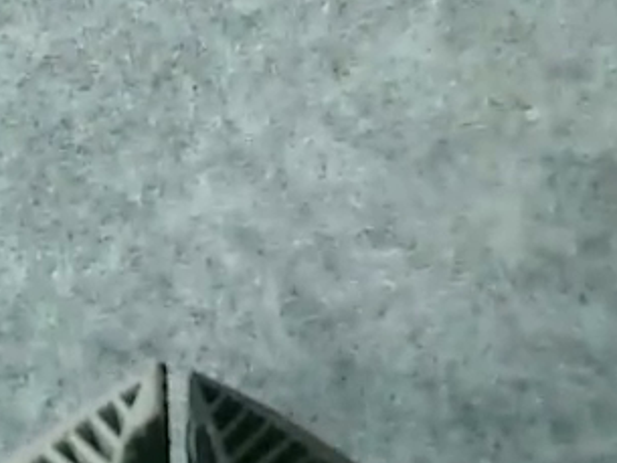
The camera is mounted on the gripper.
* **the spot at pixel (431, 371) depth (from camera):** 0.16 meters
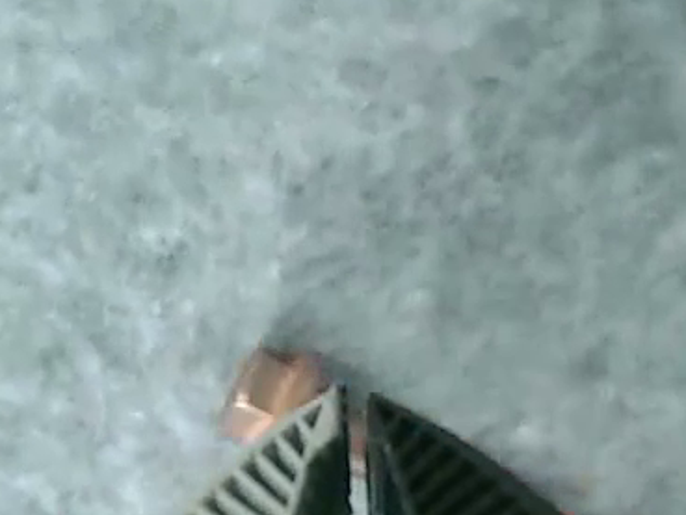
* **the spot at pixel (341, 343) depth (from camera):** 0.13 meters
